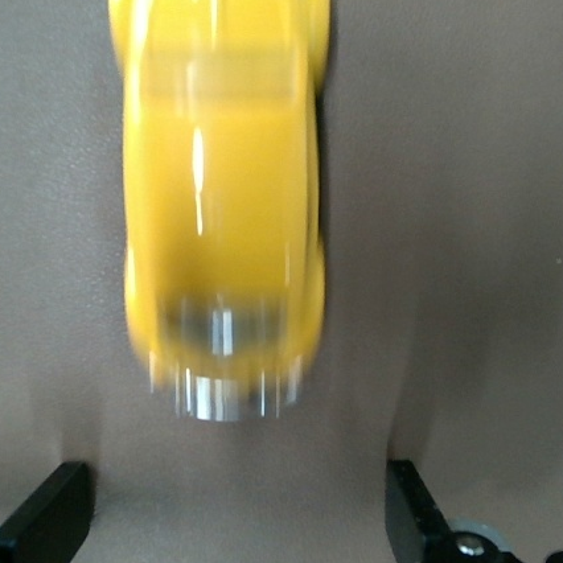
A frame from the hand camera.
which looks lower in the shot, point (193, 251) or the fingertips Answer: the fingertips
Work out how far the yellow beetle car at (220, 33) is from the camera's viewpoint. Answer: 10 cm
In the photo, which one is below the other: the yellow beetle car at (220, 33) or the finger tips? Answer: the finger tips
